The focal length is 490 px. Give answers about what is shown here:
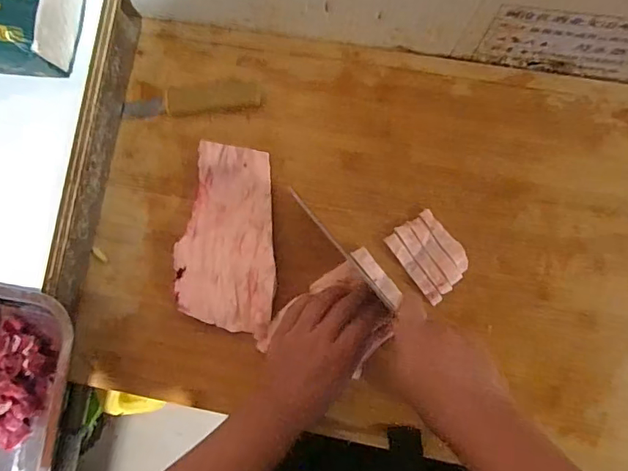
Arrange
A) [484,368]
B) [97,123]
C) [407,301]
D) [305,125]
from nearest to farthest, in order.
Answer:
[484,368] < [407,301] < [97,123] < [305,125]

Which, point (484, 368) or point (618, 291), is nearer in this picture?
point (484, 368)

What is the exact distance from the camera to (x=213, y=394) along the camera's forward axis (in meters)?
0.488

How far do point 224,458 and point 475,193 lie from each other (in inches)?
12.87

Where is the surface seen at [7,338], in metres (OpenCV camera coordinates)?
(-0.260, 0.087, 0.410)

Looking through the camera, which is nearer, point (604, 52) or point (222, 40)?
point (604, 52)

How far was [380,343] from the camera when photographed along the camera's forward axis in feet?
1.561

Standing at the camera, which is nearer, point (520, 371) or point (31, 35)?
point (31, 35)

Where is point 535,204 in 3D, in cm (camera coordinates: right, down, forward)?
(21.4, -3.0, 47.9)

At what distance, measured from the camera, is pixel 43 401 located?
1.407 feet

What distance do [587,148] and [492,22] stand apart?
0.521 feet

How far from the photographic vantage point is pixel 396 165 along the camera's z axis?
1.627 feet

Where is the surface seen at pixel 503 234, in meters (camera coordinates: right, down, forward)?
(0.184, -0.002, 0.480)

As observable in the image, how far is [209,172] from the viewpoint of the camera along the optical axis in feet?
1.604

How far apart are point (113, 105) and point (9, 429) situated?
12.13 inches

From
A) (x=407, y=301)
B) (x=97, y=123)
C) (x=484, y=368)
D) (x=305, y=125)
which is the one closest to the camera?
(x=484, y=368)

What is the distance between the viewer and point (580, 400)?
464 millimetres

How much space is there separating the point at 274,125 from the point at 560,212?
0.294 metres

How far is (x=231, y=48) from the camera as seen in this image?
19.90 inches

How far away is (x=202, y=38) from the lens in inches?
19.99

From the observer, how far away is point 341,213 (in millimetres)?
492

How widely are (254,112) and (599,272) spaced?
37.0 cm

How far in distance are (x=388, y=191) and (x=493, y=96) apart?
0.139 metres
